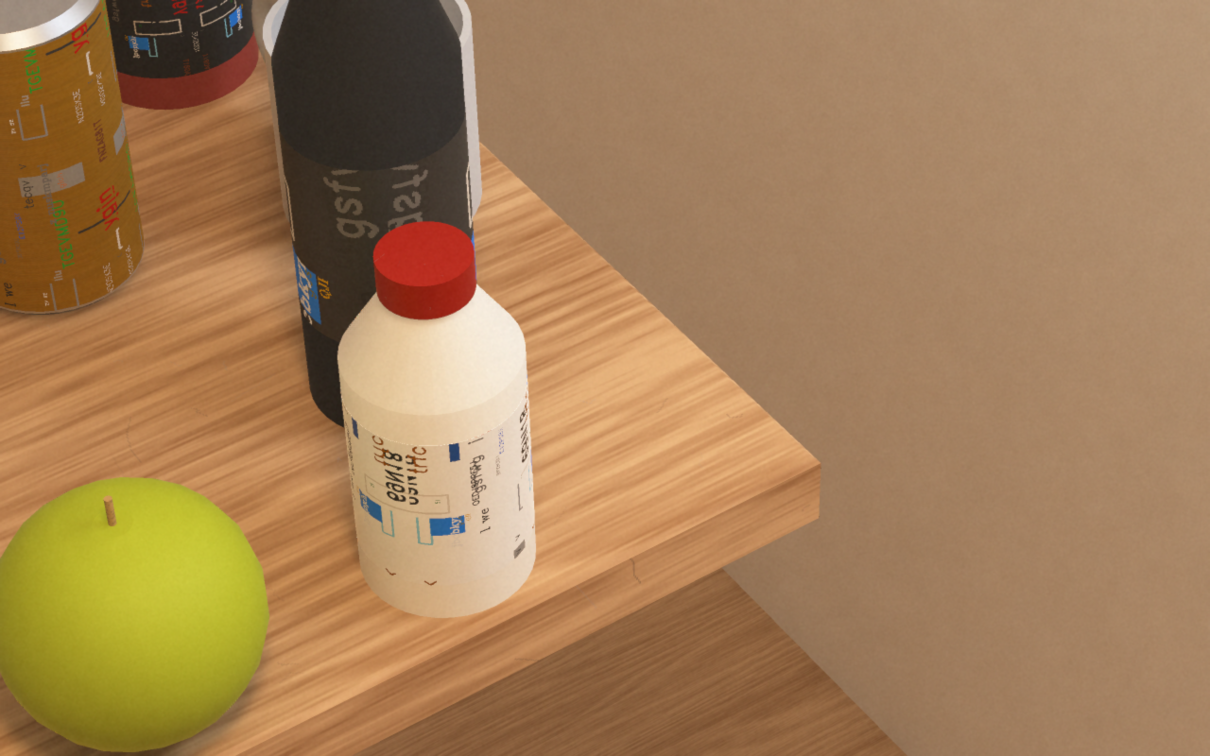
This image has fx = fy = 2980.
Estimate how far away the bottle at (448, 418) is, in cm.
90.7
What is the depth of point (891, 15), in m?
1.429
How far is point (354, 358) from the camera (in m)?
0.898
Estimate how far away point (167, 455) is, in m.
1.005
